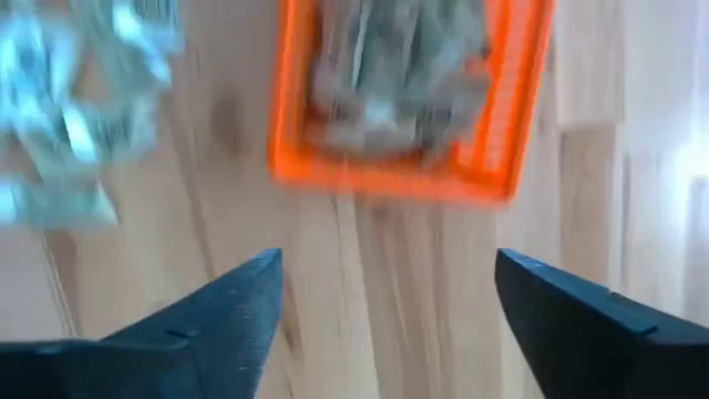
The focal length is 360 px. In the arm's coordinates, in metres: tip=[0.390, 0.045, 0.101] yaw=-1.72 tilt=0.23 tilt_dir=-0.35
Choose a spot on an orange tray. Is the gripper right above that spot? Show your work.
Orange tray: at (476, 176)
Where the gripper would land: (367, 207)
Offset right in the picture ≈ 0.054 m
Offset up in the picture ≈ 0.020 m
Picture right, in the arm's axes = (cos(yaw), sin(yaw)) = (cos(-1.72), sin(-1.72)) = (-0.149, -0.989)
Picture up, in the arm's axes = (-sin(yaw), cos(yaw)) = (0.989, -0.149)
Move = offset right × picture right + offset up × picture up = 0.054 × (-0.149, -0.989) + 0.020 × (0.989, -0.149) = (0.012, -0.056) m
Goal = tip + move = (0.390, 0.045) + (0.012, -0.056) = (0.402, -0.011) m
Length of the move = √(0.012² + (-0.056)²) = 0.057 m
Lined up (within 0.02 m)? 0.057 ≥ 0.02, so no
